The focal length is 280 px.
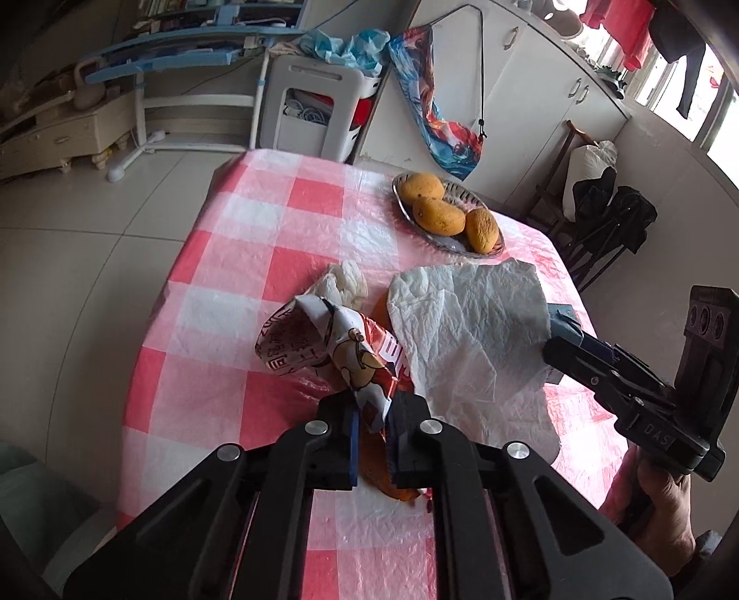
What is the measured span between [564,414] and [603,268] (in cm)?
110.0

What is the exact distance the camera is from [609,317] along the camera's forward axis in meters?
0.951

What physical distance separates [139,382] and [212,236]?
5.13 inches

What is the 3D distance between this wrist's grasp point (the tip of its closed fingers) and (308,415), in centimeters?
5.6

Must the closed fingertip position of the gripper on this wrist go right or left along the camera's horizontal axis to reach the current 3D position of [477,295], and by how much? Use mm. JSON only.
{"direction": "right", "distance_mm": 69}

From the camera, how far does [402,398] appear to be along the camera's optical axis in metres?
0.096

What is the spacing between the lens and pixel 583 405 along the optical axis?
0.742 feet

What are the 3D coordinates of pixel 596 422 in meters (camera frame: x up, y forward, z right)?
(-0.136, 0.217, 0.254)

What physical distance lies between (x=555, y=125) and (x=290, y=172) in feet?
4.252

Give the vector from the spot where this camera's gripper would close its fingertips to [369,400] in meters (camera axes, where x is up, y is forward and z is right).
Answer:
(0.001, -0.041, 0.001)

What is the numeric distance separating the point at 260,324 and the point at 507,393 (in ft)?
0.537

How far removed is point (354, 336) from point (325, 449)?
0.043 m

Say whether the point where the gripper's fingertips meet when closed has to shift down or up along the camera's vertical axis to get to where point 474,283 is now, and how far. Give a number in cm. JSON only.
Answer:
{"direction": "up", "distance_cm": 4.5}

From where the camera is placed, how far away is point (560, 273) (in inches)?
14.31

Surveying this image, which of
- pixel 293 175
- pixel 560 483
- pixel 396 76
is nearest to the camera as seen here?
pixel 560 483

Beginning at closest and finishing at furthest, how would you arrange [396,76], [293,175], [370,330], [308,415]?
[370,330], [308,415], [293,175], [396,76]

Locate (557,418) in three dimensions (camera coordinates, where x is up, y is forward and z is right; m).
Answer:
(-0.113, 0.209, 0.180)

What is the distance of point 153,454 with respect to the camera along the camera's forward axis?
10.7 cm

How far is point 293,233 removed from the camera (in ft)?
0.781

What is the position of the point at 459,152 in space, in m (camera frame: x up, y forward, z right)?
(0.598, 0.999, 0.371)

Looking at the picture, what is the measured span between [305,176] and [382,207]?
94mm

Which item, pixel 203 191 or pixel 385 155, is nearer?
pixel 203 191

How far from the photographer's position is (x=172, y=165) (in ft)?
2.873

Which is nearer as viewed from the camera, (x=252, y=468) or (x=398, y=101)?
(x=252, y=468)

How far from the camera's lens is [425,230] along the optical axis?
0.939 ft

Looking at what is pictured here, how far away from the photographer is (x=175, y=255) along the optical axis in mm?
663

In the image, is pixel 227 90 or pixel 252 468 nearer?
pixel 252 468
